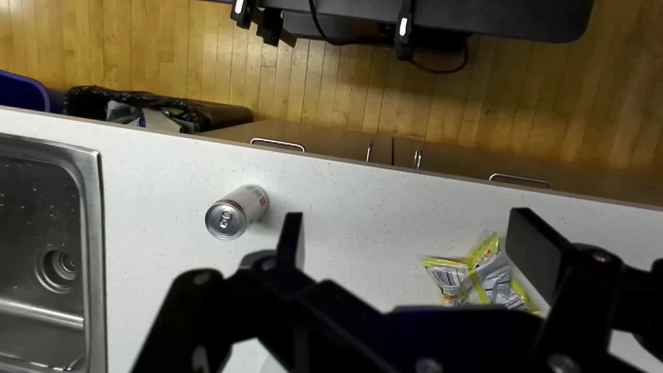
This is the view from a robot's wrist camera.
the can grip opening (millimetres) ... 53
